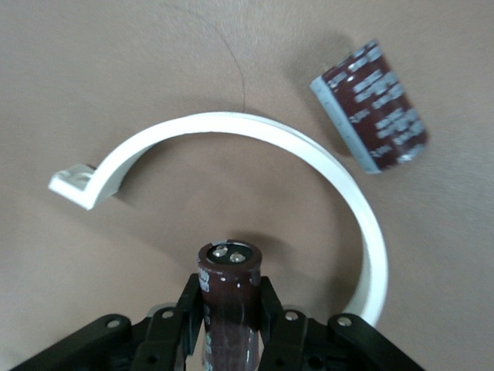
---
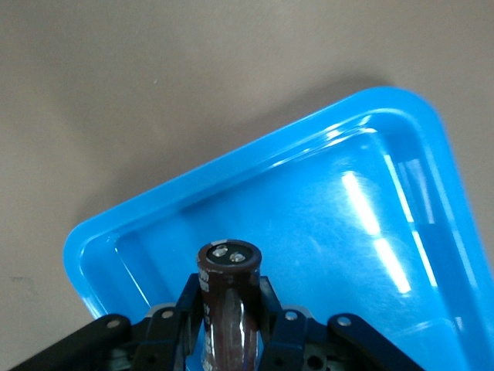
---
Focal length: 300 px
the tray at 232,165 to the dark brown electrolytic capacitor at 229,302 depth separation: 0.05 m.
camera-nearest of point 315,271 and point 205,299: Point 205,299.
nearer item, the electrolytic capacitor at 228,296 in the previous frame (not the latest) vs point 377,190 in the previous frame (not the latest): The electrolytic capacitor at 228,296 in the previous frame (not the latest).
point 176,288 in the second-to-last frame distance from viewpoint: 0.19 m.
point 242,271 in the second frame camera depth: 0.13 m.
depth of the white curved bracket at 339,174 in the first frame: 0.13 m.
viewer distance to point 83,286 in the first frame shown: 0.21 m.
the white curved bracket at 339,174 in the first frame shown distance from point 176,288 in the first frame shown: 0.13 m.
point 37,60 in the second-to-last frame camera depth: 0.16 m.
